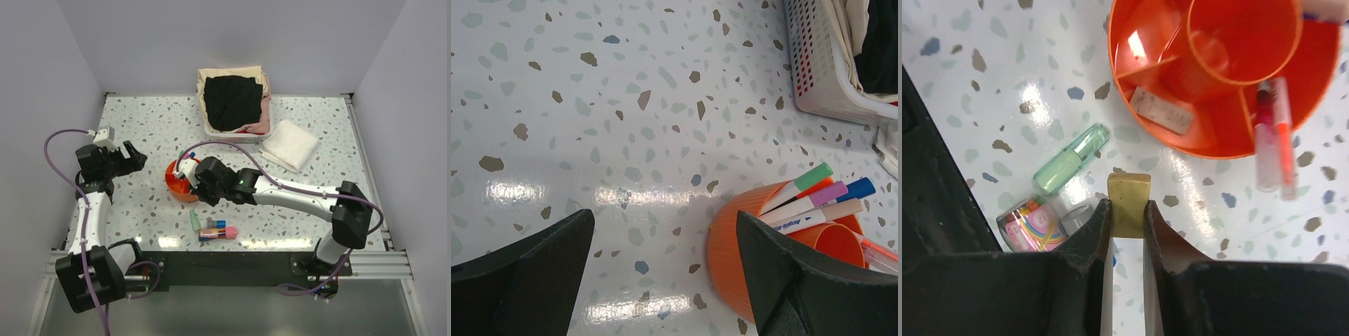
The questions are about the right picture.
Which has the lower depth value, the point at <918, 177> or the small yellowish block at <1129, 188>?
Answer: small yellowish block at <1129, 188>
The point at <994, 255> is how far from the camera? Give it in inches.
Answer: 1.3
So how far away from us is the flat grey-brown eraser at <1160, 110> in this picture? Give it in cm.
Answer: 22.9
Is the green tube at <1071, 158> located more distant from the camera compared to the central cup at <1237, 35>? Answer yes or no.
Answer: Yes.
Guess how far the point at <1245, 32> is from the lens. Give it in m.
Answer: 0.190
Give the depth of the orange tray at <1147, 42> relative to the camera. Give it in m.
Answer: 0.245
